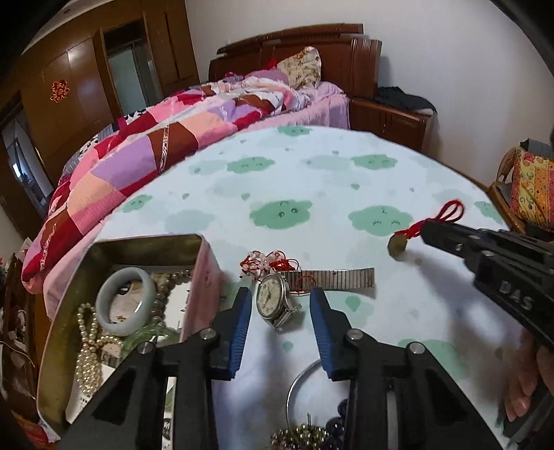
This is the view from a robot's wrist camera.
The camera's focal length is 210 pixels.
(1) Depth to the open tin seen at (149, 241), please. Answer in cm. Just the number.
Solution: 16.5
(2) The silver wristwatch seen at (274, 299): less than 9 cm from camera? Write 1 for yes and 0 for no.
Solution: 0
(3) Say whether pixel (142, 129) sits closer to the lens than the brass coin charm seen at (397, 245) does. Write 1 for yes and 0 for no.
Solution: 0
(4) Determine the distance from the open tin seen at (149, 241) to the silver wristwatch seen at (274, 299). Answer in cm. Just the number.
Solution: 12.1
